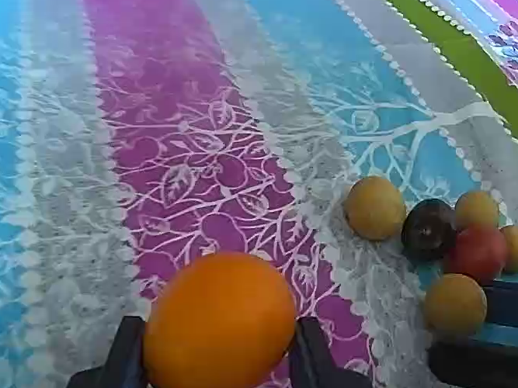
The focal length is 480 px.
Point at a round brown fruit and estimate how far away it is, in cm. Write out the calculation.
Position in the image: (373, 204)
Opposite edges: (360, 179), (388, 237)
Size in pixels = √((388 - 360)² + (237 - 179)²) = 64 px
Physical size ≈ 2.7 cm
Depth = focal length × physical size / size in pixels = 480 × 2.7 / 64 = 20.2 cm
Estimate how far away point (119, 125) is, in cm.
20.8
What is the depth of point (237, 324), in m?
0.103
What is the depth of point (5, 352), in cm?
13.3
